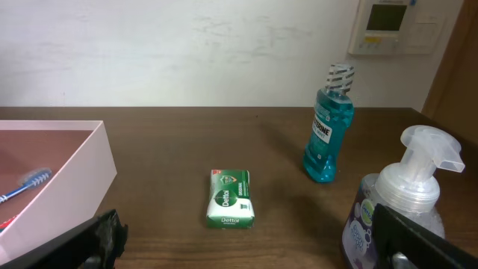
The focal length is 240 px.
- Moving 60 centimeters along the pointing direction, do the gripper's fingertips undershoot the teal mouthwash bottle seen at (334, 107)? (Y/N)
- N
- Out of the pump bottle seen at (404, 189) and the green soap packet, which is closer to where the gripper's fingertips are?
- the pump bottle
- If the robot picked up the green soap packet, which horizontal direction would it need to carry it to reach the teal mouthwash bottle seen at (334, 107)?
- right
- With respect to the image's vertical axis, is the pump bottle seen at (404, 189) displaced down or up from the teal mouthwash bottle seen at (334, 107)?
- down
